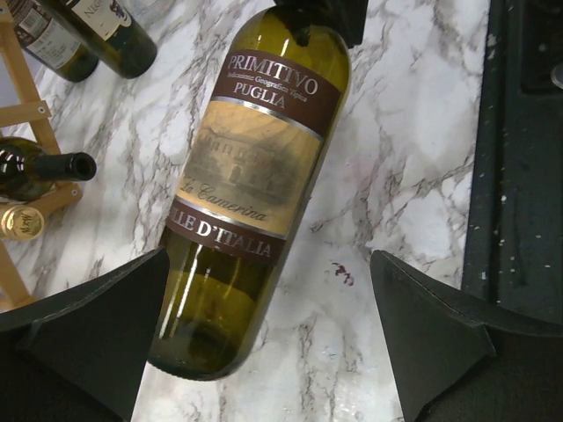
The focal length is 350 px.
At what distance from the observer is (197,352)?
171 millimetres

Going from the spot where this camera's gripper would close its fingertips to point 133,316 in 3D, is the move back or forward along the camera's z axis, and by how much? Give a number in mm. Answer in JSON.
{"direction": "back", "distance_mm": 34}

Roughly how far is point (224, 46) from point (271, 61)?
0.332 metres

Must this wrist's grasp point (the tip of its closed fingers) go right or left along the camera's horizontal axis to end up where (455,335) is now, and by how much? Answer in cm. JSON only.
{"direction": "right", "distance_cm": 4.6}

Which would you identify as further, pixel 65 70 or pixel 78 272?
pixel 65 70

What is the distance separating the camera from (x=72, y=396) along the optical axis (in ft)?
0.272

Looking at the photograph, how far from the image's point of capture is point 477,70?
314 millimetres

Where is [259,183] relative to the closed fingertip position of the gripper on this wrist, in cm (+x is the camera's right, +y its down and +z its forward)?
(-0.5, -3.5, 2.3)

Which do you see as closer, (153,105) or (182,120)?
(182,120)

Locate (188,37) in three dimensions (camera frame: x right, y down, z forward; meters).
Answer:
(-0.138, -0.256, 0.493)

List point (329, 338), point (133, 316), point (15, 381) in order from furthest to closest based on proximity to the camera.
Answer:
point (329, 338) → point (133, 316) → point (15, 381)

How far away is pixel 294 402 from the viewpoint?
0.902ft

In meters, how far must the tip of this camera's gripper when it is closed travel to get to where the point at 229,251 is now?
0.031

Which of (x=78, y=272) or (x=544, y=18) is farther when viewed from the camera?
(x=78, y=272)

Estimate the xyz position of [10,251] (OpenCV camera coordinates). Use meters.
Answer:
(-0.384, 0.051, 0.477)

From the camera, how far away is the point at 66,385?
0.264 feet

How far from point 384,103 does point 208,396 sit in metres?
0.319

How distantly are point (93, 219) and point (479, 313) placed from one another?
458 mm

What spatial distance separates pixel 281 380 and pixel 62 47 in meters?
0.554

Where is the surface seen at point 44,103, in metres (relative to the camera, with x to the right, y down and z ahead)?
(-0.289, -0.135, 0.410)

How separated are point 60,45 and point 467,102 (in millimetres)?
555

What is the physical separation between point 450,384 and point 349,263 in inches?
8.56

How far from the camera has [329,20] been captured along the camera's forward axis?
0.190m

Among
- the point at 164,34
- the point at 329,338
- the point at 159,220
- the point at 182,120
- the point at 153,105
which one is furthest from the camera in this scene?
the point at 164,34

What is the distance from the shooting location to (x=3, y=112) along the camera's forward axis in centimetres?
37.2

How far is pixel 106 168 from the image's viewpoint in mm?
461

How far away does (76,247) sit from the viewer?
430mm
